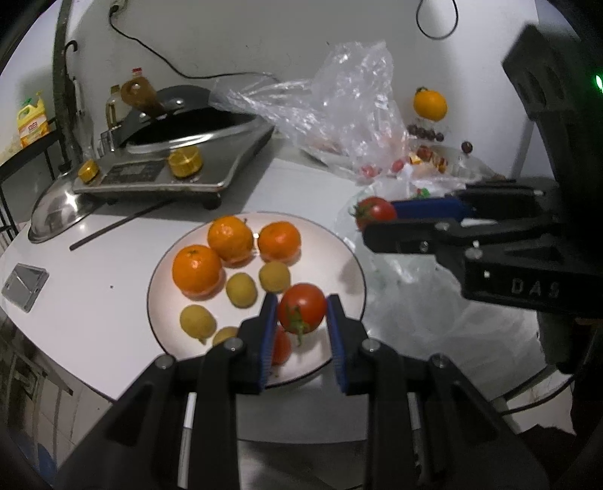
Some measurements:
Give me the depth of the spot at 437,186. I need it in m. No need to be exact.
0.29 metres

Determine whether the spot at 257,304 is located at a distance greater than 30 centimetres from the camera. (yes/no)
no

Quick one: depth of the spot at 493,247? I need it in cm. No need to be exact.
6 centimetres

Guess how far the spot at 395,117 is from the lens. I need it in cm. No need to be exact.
37 centimetres

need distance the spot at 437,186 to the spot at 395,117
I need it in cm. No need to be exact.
17 centimetres

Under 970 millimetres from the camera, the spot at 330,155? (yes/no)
yes

